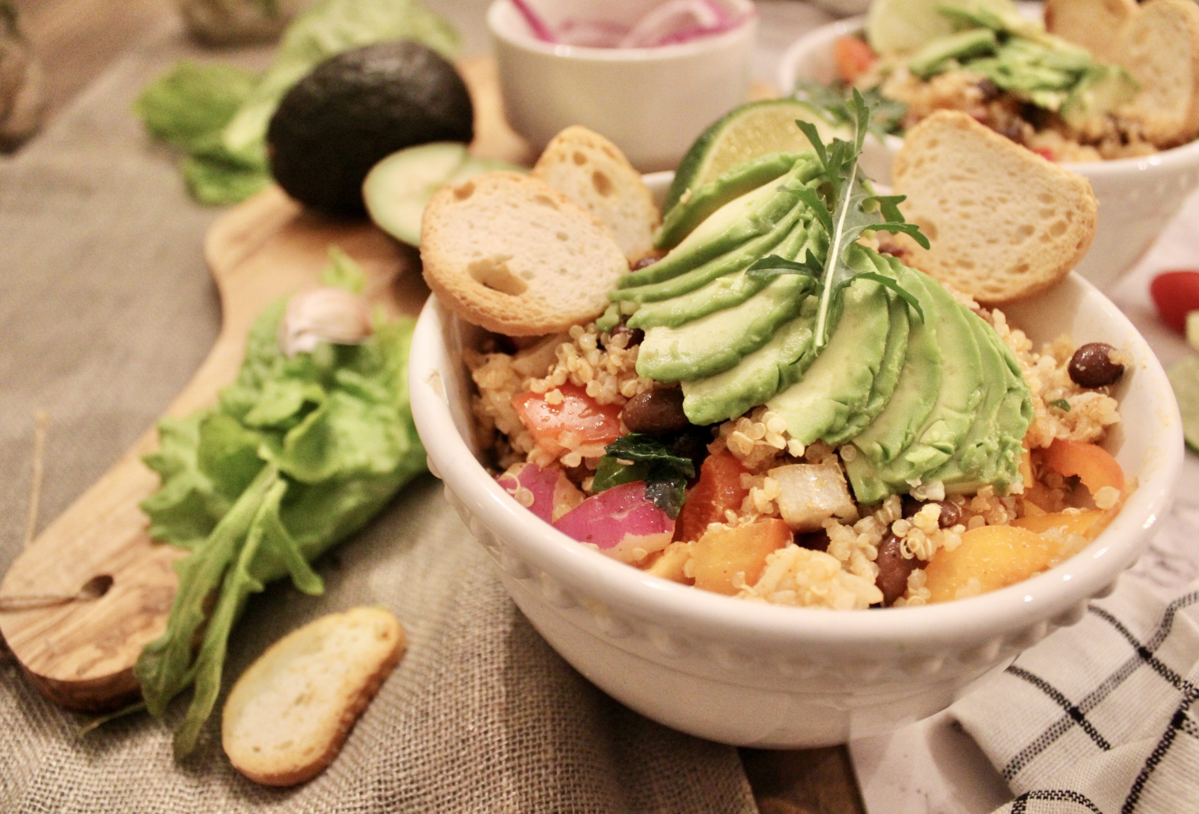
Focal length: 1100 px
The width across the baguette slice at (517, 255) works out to 4.9 cm.
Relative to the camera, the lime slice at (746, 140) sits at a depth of 28.8 cm.
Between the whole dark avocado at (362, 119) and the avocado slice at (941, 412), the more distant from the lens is the whole dark avocado.
